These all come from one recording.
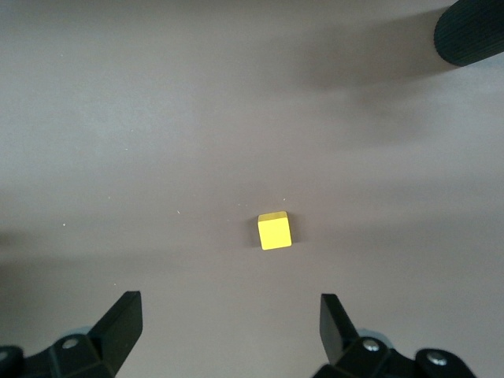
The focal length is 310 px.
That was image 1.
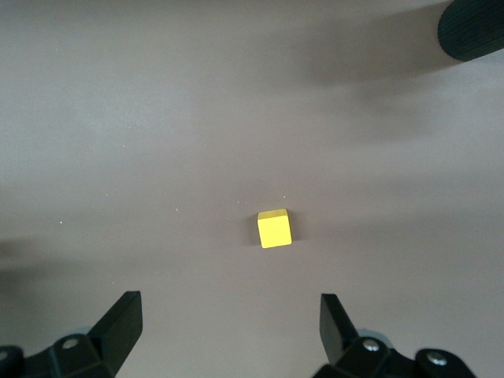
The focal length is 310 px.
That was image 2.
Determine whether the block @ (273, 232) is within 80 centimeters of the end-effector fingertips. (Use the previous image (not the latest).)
Yes
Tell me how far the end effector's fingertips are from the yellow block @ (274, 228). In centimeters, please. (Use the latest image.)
32.7
